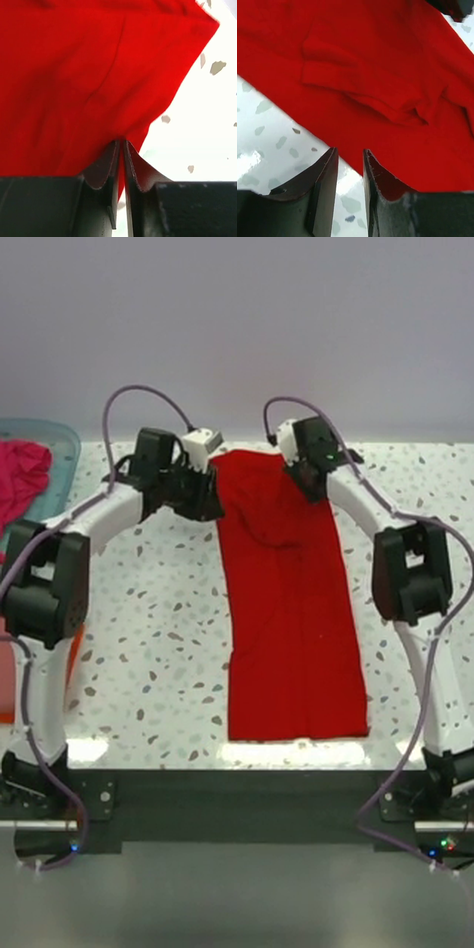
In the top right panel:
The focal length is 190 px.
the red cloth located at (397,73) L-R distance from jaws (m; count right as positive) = 0.053
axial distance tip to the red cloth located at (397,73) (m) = 0.114
